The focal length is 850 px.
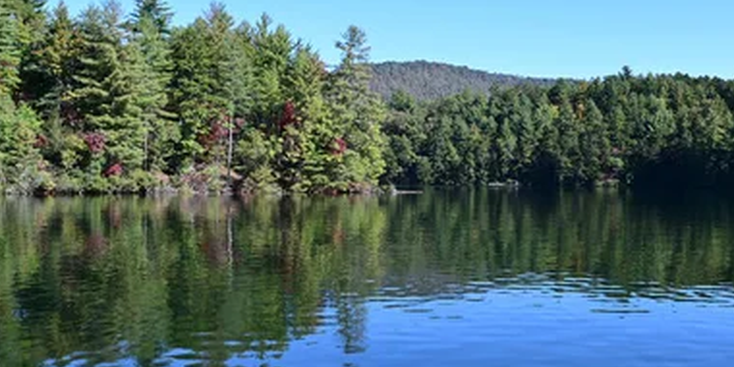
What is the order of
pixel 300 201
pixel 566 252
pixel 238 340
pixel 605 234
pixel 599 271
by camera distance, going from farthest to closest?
pixel 300 201 > pixel 605 234 > pixel 566 252 > pixel 599 271 > pixel 238 340

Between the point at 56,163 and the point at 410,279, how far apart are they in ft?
197

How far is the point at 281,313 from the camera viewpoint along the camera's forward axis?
22483 mm

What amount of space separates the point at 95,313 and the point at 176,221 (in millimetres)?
29695

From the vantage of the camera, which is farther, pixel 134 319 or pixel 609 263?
pixel 609 263

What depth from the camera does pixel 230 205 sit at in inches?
2730

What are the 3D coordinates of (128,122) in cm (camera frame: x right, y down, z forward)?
(-2173, -557, 8021)

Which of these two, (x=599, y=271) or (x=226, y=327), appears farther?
(x=599, y=271)

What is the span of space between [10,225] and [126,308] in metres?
25.8

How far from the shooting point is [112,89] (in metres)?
80.3

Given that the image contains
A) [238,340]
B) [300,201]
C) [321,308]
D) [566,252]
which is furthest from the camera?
[300,201]

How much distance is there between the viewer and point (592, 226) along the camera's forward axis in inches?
2090

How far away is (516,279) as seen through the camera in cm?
2941

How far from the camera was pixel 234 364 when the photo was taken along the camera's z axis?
17.1m

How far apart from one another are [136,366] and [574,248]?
27.3 m

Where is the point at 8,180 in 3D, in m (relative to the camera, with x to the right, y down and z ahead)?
(-30.17, -0.23, 75.00)

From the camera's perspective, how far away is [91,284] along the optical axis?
87.0 ft

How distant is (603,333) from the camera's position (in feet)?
65.3

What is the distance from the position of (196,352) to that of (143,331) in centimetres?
261

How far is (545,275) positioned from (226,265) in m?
11.6

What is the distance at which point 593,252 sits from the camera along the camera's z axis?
38113 millimetres

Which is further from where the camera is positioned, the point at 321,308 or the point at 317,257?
the point at 317,257

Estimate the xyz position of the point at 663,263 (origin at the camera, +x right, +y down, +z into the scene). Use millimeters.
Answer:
(12212, 3306, 33950)
